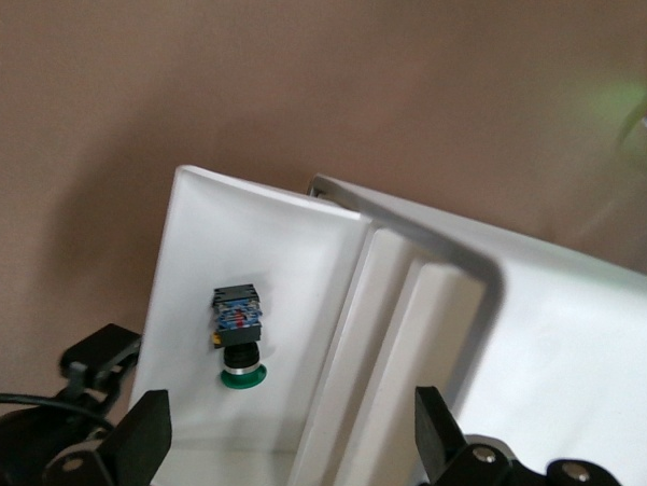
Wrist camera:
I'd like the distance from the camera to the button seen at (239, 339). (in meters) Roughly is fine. roughly 0.32 meters
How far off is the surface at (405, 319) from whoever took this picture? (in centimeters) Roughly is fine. roughly 22 centimeters
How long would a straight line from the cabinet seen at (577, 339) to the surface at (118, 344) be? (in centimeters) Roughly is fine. roughly 29 centimeters
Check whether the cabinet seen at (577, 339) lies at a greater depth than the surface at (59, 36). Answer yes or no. no
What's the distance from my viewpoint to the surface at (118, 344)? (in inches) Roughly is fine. roughly 12 inches
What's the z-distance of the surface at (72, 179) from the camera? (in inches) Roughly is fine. roughly 14 inches
